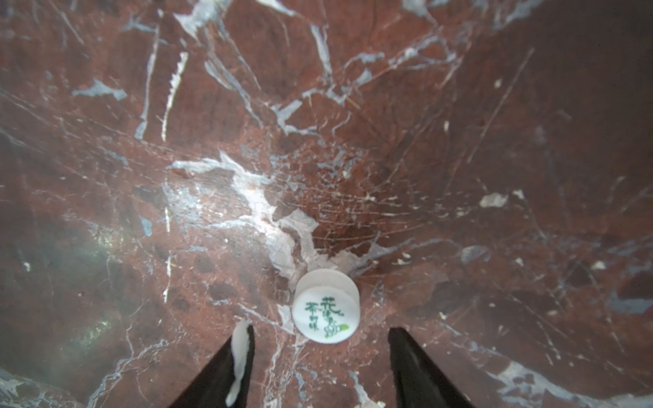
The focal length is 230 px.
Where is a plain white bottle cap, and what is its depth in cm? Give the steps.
Location: (327, 296)
Opposite edges: (325, 269), (325, 343)
Apparent size = 343 - 269 = 74 px
Physical size ~ 3.1 cm
Depth = focal length * physical size / apparent size = 230 * 3.1 / 74 = 9.6 cm
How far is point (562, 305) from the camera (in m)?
0.10
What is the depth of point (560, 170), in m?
0.08
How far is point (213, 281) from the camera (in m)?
0.11
